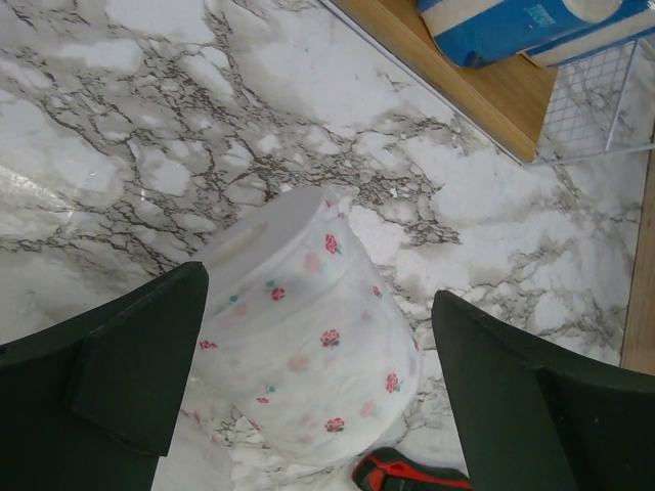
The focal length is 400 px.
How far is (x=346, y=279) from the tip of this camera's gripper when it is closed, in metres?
0.043

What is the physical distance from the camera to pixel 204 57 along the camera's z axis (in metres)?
0.247

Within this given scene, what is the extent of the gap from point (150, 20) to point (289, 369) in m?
0.212

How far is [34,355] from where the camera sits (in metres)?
0.074

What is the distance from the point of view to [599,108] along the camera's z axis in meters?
0.484

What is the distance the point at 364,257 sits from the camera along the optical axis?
21.3 cm

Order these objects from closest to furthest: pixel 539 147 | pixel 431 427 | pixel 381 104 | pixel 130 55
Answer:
pixel 130 55, pixel 381 104, pixel 431 427, pixel 539 147

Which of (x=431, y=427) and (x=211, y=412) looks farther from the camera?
(x=431, y=427)

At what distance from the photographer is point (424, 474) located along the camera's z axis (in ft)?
1.134

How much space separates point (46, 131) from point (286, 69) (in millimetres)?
150

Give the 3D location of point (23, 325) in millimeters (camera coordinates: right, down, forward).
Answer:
(-162, 40, 209)

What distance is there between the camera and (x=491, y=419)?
94 millimetres

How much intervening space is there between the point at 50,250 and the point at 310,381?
15.6cm

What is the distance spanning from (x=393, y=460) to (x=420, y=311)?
0.410ft

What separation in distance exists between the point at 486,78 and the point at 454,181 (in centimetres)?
9.7

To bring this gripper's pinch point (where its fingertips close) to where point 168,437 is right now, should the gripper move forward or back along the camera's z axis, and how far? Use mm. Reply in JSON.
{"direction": "back", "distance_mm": 31}

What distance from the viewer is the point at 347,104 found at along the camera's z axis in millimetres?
302

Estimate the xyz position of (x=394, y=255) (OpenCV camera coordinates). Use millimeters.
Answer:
(53, 4, 334)

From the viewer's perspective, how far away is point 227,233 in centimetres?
21.2

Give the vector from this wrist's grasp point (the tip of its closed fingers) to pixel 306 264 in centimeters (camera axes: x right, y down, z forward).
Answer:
(-0.4, -1.3, 2.6)

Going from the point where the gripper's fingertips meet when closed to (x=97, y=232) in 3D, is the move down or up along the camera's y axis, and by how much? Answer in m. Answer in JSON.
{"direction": "up", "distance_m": 0.029}

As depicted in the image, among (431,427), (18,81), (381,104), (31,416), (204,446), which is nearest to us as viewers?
(31,416)

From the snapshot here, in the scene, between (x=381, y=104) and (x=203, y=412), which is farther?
(x=381, y=104)

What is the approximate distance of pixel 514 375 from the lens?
0.083m

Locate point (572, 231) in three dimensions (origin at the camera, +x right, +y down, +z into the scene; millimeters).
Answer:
(287, -22, 470)

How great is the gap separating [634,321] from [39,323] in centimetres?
67.8

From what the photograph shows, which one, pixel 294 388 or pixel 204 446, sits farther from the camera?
pixel 204 446
